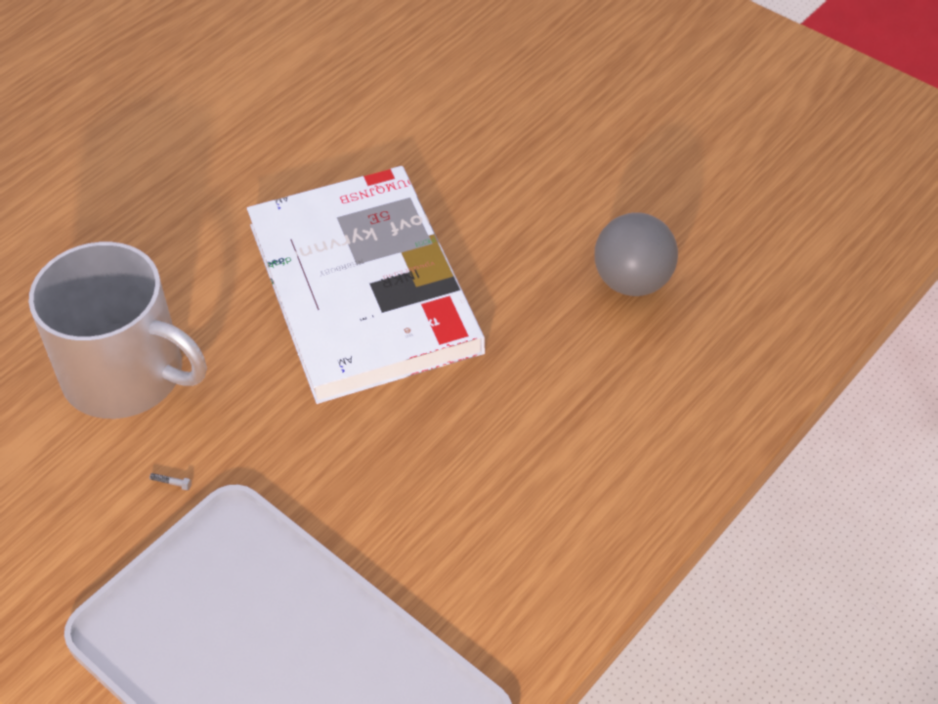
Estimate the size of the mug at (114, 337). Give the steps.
Actual size ≈ 12.4 cm
Endpoints: (69, 250), (151, 408)
Size in the image = √((151 − 69)² + (408 − 250)²) = 178 px
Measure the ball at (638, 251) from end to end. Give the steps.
Actual size ≈ 6.0 cm
Endpoints: (607, 283), (665, 225)
Size in the image = √((665 − 607)² + (283 − 225)²) = 82 px
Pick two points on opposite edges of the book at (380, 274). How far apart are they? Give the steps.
Actual size ≈ 12.9 cm
Endpoints: (282, 311), (442, 252)
Size in the image = √((442 − 282)² + (311 − 252)²) = 171 px
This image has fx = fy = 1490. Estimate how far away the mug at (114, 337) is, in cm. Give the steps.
Distance from the camera = focal length × actual size ÷ size in the image = 1490 × 12.4 ÷ 178 = 103.8 cm
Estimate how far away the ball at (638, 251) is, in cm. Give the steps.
Distance from the camera = focal length × actual size ÷ size in the image = 1490 × 6.0 ÷ 82 = 109.0 cm
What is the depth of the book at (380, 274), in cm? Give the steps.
Distance from the camera = focal length × actual size ÷ size in the image = 1490 × 12.9 ÷ 171 = 112.4 cm
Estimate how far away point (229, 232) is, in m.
1.167
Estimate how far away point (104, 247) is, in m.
1.043
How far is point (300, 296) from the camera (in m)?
1.098
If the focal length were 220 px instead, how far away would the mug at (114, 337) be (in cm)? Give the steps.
Distance from the camera = focal length × actual size ÷ size in the image = 220 × 12.4 ÷ 178 = 15.3 cm
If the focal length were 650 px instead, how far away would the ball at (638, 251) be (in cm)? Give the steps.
Distance from the camera = focal length × actual size ÷ size in the image = 650 × 6.0 ÷ 82 = 47.6 cm
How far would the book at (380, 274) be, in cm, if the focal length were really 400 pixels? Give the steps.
Distance from the camera = focal length × actual size ÷ size in the image = 400 × 12.9 ÷ 171 = 30.2 cm
